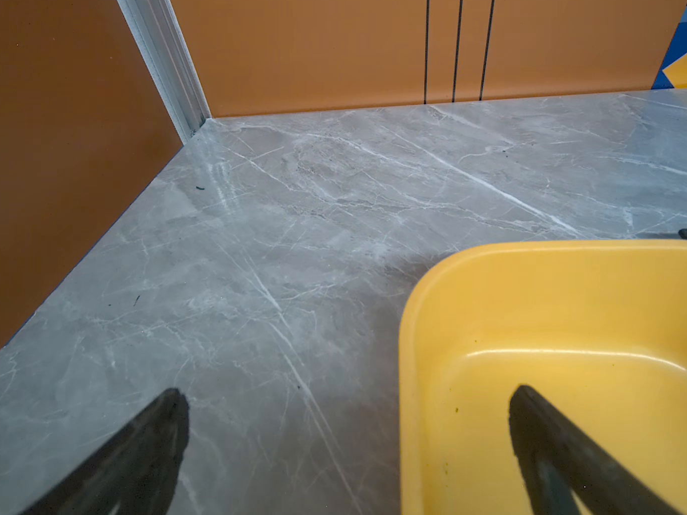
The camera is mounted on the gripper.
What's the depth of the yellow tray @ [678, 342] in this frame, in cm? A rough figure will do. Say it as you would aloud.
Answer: Sixteen centimetres
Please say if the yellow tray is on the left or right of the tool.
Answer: Right
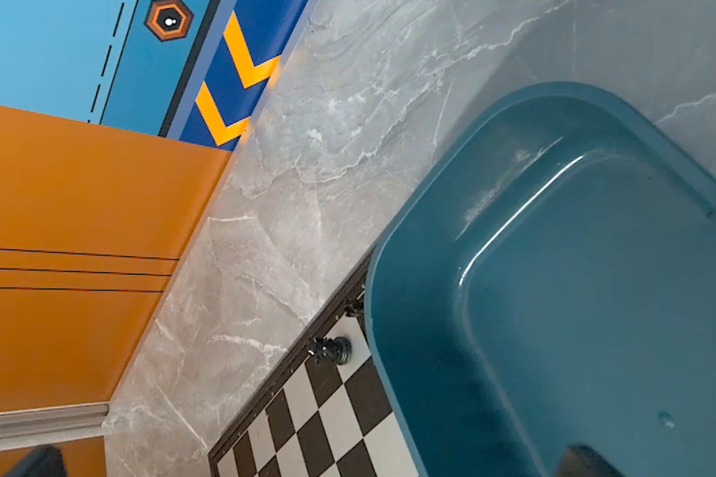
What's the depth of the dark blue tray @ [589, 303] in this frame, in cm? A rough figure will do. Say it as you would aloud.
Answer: Twenty-four centimetres
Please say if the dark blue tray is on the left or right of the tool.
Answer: Right
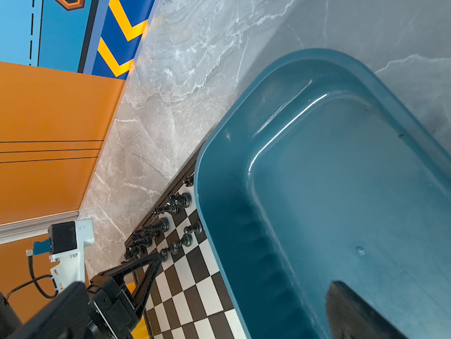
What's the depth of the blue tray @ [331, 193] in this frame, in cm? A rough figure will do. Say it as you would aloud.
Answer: Nineteen centimetres
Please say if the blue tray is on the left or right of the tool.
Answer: Right
